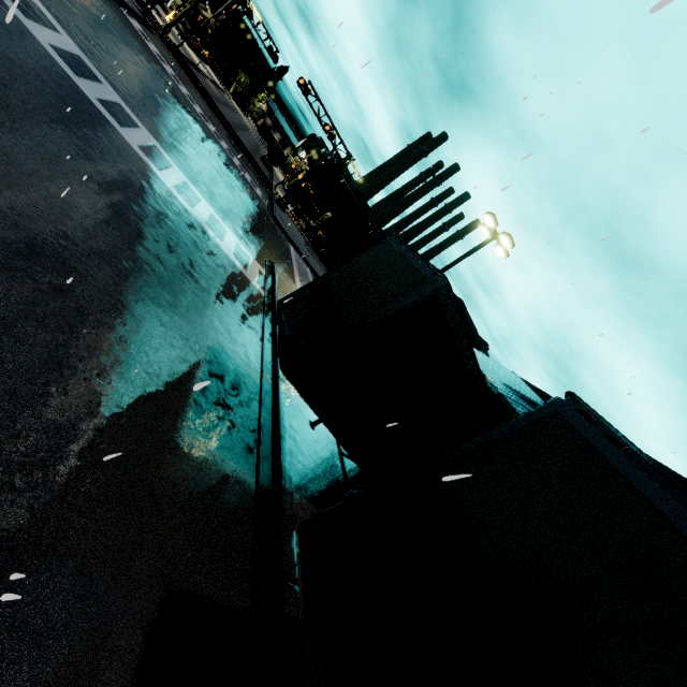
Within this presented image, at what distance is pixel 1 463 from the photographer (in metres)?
3.12

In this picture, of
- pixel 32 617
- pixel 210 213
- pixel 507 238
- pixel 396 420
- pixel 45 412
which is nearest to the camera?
pixel 32 617

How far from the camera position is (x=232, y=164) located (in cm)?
2538

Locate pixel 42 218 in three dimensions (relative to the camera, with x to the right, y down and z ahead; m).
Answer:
(-4.66, -1.93, 5.31)

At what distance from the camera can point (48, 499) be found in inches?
129

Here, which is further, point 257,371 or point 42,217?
point 257,371

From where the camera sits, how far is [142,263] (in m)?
7.07

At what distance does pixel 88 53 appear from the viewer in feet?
37.8

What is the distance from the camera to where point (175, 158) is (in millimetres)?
13461

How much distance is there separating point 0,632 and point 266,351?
308 inches

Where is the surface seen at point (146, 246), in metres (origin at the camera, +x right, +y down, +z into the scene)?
(-4.37, -2.15, 7.62)

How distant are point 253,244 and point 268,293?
434cm

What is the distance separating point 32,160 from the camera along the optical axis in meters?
5.89

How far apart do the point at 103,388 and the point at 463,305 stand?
62.8 metres

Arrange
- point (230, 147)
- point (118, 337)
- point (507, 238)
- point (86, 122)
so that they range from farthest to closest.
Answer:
point (230, 147) → point (507, 238) → point (86, 122) → point (118, 337)

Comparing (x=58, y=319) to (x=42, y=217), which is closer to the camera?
(x=58, y=319)

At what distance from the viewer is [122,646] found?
314 cm

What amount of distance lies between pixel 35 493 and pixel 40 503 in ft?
0.36

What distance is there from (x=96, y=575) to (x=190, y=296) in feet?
19.6

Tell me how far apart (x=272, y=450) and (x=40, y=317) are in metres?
4.52

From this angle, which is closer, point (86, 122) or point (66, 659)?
point (66, 659)

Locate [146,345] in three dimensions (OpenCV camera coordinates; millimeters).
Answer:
(-3302, 27, 5758)

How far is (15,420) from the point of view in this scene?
3.42 meters
